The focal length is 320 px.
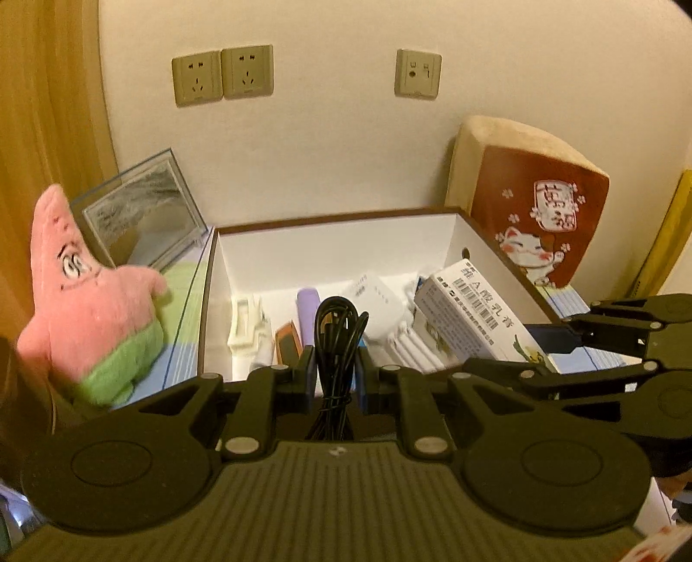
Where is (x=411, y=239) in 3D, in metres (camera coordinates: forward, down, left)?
(0.458, -0.052, -0.106)

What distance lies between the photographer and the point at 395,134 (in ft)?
1.832

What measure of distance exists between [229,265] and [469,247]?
0.337 metres

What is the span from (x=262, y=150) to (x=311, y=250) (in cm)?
23.6

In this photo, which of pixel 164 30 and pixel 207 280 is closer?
pixel 207 280

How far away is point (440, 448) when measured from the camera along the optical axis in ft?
0.190

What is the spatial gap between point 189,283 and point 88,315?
0.757 ft

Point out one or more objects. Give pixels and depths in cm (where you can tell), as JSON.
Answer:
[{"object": "pink plush star", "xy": [82, 294], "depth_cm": 24.9}, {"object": "white adapter", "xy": [376, 303], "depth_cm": 39.0}, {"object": "lilac tube", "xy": [308, 311]}, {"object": "open storage box", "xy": [225, 268]}, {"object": "red cat-print cushion", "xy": [541, 216], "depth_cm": 41.2}, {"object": "coiled black cable", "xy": [335, 333]}]

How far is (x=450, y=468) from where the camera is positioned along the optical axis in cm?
5.3

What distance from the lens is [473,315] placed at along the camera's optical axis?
0.568 ft

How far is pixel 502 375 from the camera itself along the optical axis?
14.6 centimetres

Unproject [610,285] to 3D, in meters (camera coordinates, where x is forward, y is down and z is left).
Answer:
(1.052, 0.044, -1.213)

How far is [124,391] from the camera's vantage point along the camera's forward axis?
11.75 inches

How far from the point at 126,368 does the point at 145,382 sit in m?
0.062

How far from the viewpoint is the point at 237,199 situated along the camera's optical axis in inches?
22.92

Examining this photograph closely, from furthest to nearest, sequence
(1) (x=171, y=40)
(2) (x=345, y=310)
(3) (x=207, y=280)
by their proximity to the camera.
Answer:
1. (1) (x=171, y=40)
2. (3) (x=207, y=280)
3. (2) (x=345, y=310)

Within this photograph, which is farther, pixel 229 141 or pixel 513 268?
pixel 229 141

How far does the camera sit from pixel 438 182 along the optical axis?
63.5 cm
